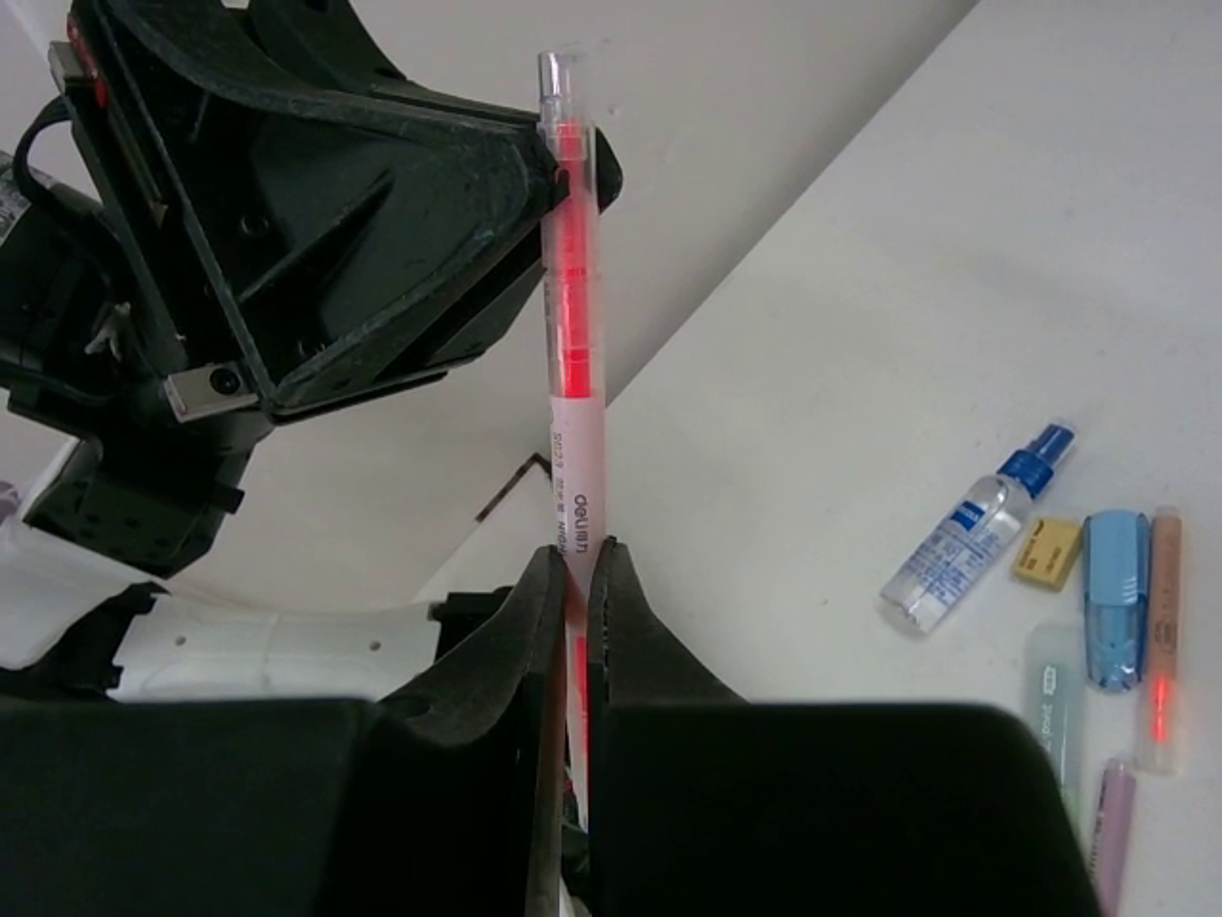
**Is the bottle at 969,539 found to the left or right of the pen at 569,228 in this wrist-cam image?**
right

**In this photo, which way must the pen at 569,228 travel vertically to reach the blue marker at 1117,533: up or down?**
down

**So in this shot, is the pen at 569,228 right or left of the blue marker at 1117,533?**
left

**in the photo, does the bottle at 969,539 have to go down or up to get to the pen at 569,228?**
up

